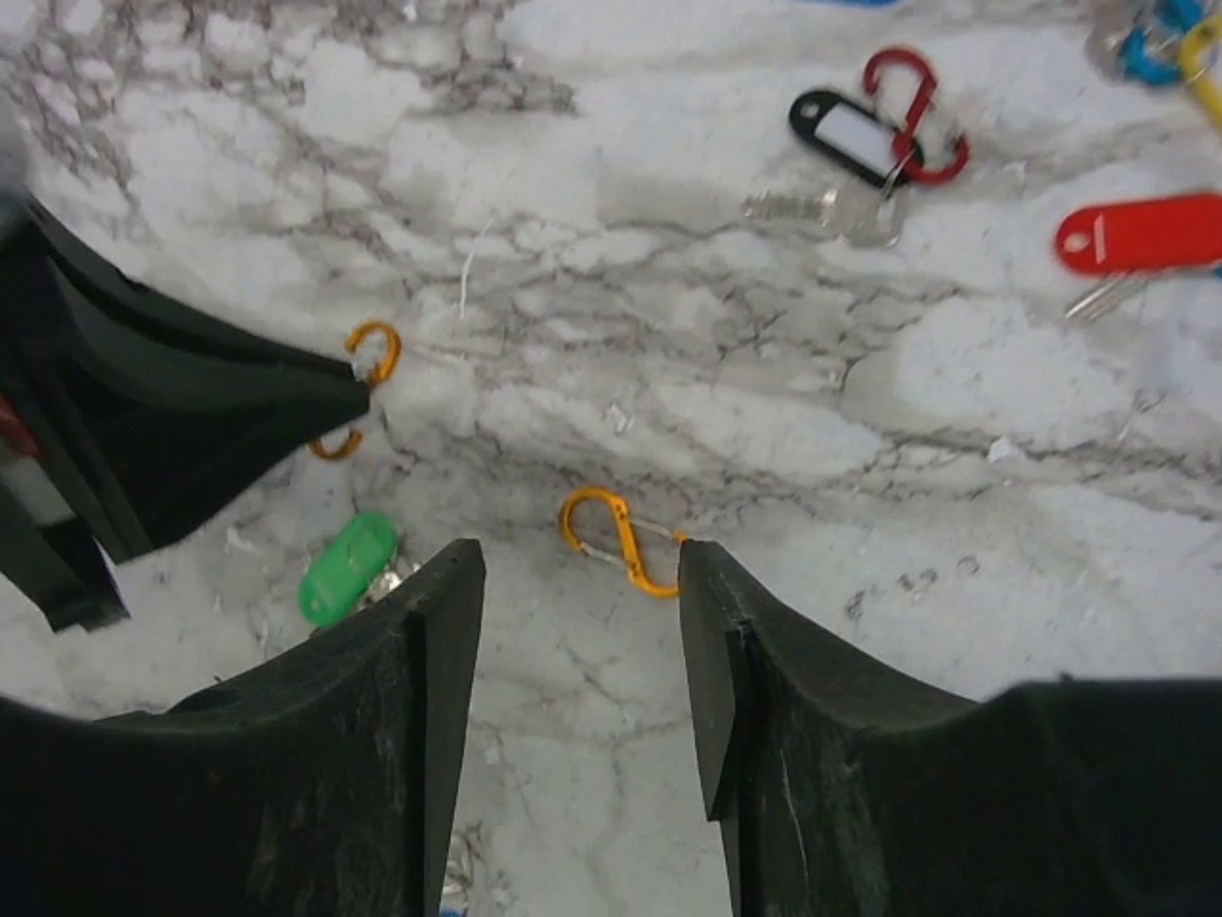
**Question:** How far away from the viewer does the orange clip at (625, 524) sit?
A) 10 in B) 19 in C) 5 in
**Answer:** A

**Question:** Tell me how far into the scene the red tag at (1156, 234) sits, measured from the camera.
A) 15 in B) 9 in
**Answer:** B

**Question:** Could you tell me how long the green-tagged key at (337, 581) is in the real world? Round it.
**Answer:** 2 in

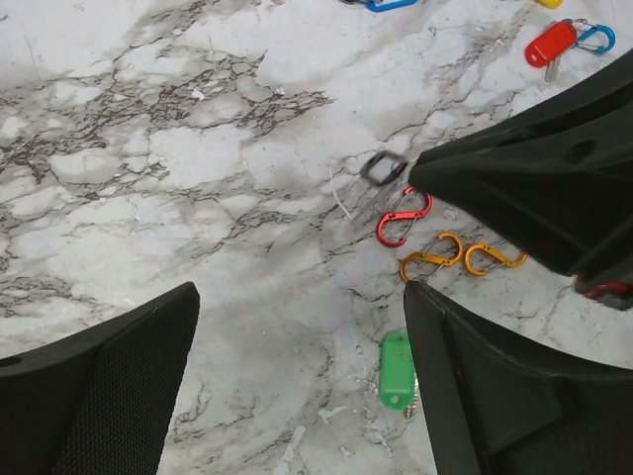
**Question:** How far away from the viewer does the red-tagged key at (559, 39) sit?
A) 4 in B) 12 in C) 7 in D) 3 in
**Answer:** B

**Question:** Tell me how far into the scene the red clip at (407, 215) sits, measured from the camera.
A) 10 in B) 20 in
**Answer:** A

**Question:** Could you tell me how long the red-tagged key at (559, 39) is in the real world?
A) 7 in B) 1 in C) 2 in D) 4 in
**Answer:** C

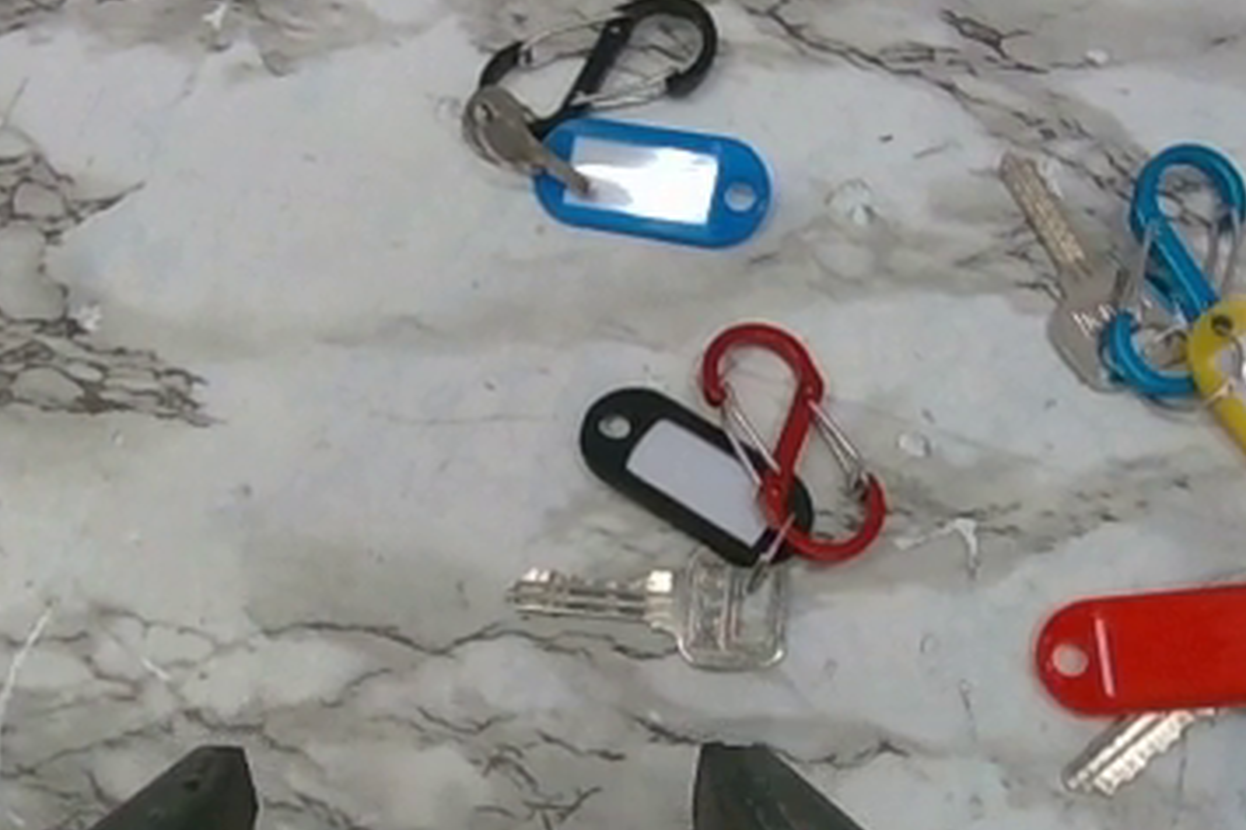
**Question:** How far away from the viewer does the blue clip at (1184, 281) sit?
A) 10 in B) 14 in C) 20 in D) 29 in
**Answer:** A

**Question:** Tell me how far into the scene the blue tag at (663, 183) sits, measured from the camera.
A) 21 in B) 11 in
**Answer:** B

